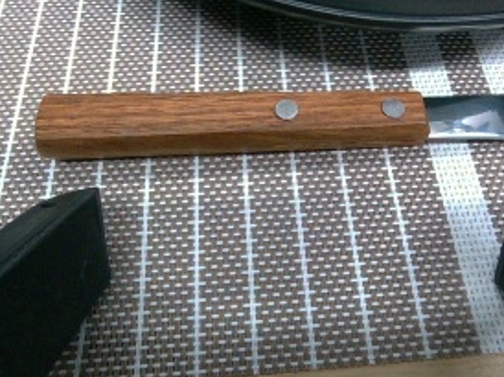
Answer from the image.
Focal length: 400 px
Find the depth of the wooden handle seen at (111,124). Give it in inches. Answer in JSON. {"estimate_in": 3.8}
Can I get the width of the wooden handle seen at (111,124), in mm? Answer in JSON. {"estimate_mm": 15}
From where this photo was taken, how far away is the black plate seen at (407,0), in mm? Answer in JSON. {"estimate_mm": 104}
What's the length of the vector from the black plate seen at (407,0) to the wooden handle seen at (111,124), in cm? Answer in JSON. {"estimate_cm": 8.2}
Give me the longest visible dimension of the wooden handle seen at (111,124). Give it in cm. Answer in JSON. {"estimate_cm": 9.6}
